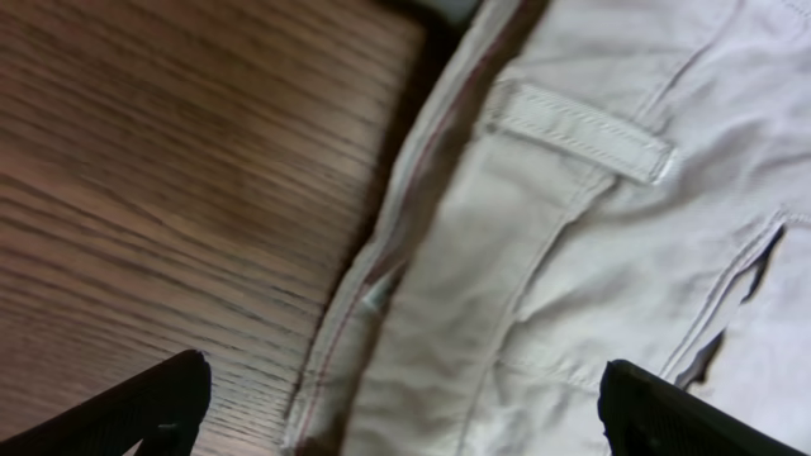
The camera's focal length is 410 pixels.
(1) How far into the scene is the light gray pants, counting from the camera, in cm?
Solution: 11.8
